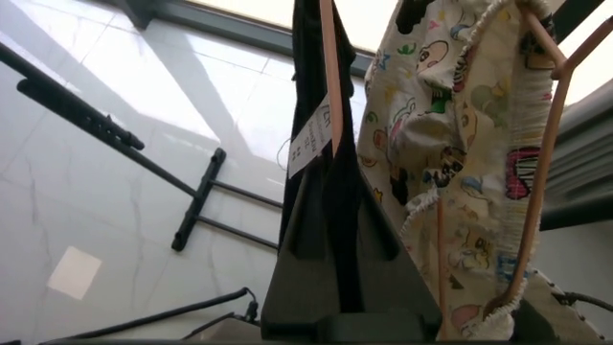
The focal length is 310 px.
Depth reading at the surface at (194, 100)?

1.39 m

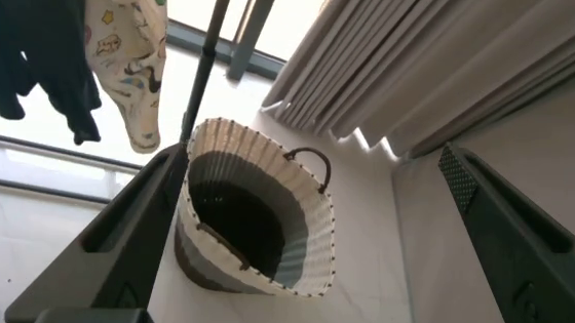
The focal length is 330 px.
Depth reading at the surface at (477, 274)?

1.34 m

